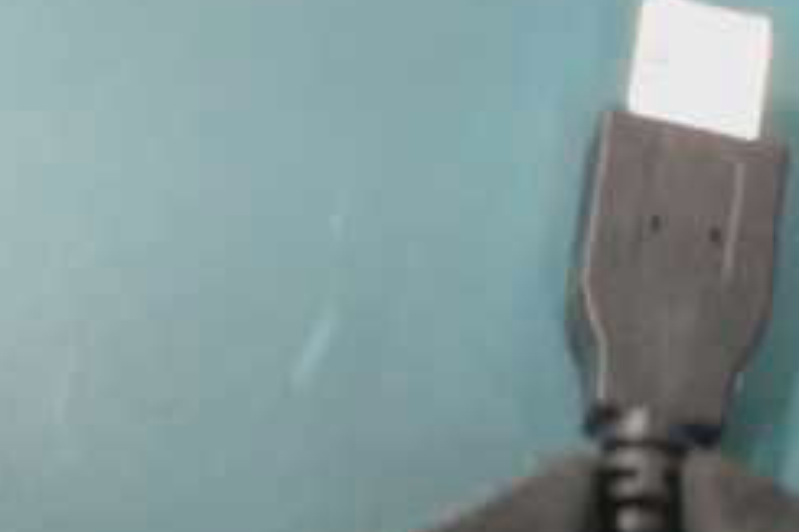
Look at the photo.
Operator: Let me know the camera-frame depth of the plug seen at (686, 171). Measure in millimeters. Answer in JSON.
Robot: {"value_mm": 163}
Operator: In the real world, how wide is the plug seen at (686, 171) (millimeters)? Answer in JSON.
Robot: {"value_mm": 15}
